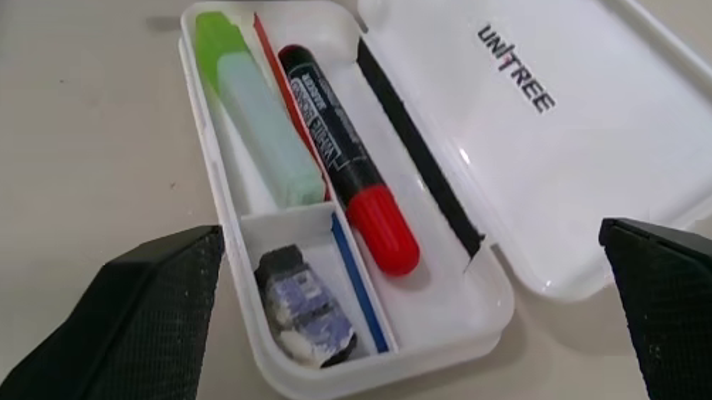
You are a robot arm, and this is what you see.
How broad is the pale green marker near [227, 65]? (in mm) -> 21 mm
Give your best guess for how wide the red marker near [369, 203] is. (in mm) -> 16 mm
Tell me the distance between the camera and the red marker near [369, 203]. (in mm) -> 201 mm
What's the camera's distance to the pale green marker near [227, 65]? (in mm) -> 233 mm
